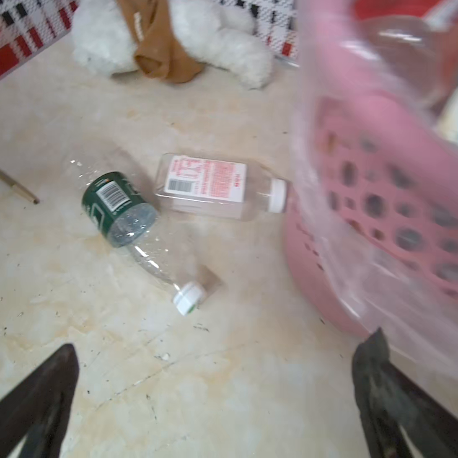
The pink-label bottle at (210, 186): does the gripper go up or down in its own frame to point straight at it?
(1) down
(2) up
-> (1) down
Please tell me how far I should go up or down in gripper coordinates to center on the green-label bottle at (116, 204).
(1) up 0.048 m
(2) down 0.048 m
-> (2) down 0.048 m
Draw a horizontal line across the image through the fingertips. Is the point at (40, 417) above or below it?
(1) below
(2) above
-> (1) below
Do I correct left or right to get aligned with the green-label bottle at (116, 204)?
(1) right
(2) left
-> (2) left
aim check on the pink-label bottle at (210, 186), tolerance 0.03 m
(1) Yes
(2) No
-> (2) No
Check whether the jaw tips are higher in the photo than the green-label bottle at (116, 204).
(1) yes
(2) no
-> (2) no
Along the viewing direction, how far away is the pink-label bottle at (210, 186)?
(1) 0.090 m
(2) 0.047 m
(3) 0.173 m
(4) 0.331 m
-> (4) 0.331 m
